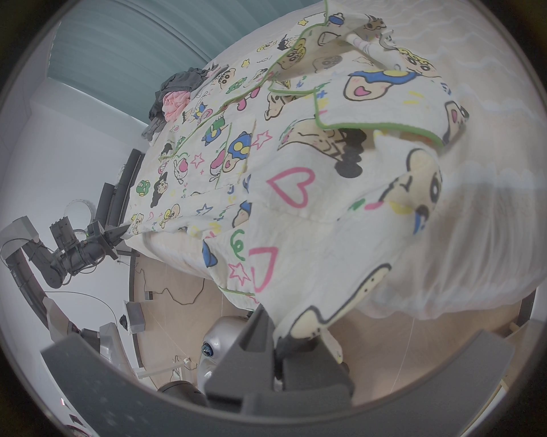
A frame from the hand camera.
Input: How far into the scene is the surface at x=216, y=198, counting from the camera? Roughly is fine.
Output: Around 14 centimetres.
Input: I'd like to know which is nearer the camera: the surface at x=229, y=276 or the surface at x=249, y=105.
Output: The surface at x=229, y=276.
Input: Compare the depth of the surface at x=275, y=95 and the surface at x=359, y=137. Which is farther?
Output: The surface at x=275, y=95.
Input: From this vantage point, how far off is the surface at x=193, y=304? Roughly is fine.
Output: Around 79 centimetres.
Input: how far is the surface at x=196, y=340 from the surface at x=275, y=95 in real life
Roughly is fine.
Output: Around 118 centimetres.
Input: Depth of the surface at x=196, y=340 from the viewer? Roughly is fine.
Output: Around 70 centimetres.
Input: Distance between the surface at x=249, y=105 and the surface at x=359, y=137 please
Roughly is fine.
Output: Around 14 centimetres.
